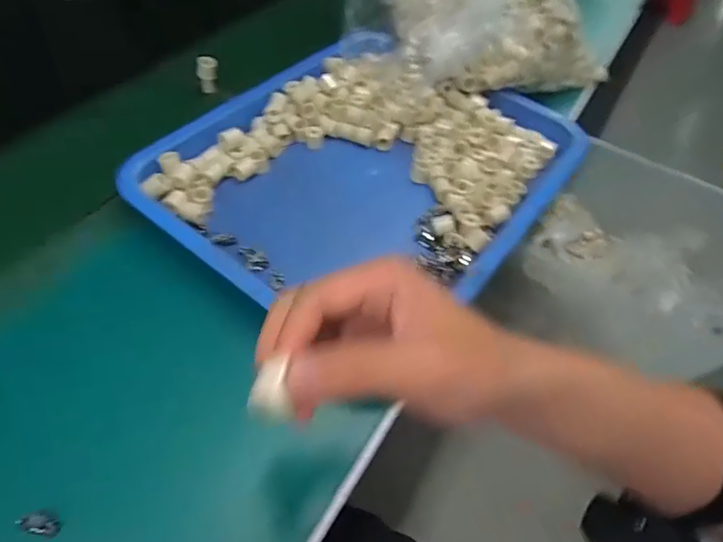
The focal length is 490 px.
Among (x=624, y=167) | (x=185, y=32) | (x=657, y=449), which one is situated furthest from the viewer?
(x=624, y=167)

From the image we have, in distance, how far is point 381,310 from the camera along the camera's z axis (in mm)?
226

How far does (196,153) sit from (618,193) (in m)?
1.247

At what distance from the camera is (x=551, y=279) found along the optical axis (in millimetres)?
1064

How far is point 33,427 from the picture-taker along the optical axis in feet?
1.320

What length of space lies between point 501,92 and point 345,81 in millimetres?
201

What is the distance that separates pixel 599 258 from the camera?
112.1 centimetres

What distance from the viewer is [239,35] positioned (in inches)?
32.96

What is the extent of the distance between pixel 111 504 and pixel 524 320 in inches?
34.48

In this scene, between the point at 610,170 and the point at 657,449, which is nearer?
the point at 657,449

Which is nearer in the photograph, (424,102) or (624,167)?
(424,102)

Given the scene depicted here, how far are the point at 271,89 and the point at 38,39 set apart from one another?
81.2 centimetres

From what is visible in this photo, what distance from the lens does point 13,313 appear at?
0.421m

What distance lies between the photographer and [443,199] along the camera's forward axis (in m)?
0.519

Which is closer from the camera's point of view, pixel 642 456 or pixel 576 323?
pixel 642 456

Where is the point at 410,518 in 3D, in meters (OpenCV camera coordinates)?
(0.110, 0.557, 1.105)

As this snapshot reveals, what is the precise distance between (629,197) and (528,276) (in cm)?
52.2

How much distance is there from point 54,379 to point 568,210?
103.8 centimetres

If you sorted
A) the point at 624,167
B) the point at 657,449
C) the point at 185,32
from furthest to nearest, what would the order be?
the point at 624,167, the point at 185,32, the point at 657,449

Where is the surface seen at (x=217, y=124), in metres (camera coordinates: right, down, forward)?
(-0.156, -0.160, 0.528)

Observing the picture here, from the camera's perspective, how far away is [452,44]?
529 millimetres

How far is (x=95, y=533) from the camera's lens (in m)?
0.405

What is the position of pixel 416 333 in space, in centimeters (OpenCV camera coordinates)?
(2.4, 2.7, 21.5)
